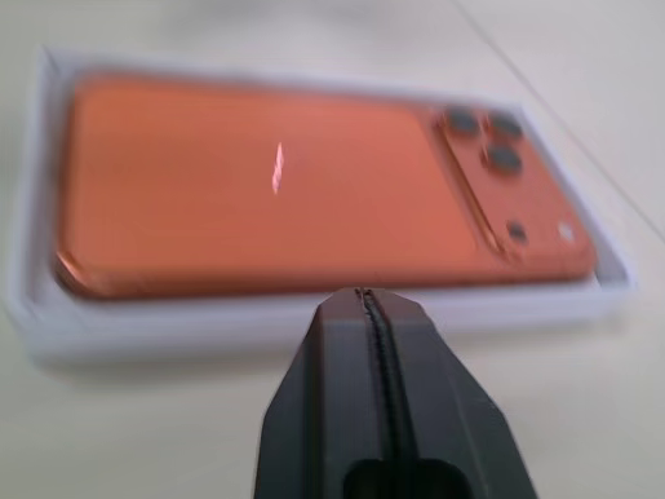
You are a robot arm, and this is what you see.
the point at (x=545, y=334) depth:
7.0 in
distance camera to the point at (x=92, y=360):
4.9 in
Distance (the point at (x=27, y=248), the point at (x=92, y=360)):
1.4 in
farther one between the point at (x=606, y=239) and the point at (x=335, y=370):
The point at (x=606, y=239)
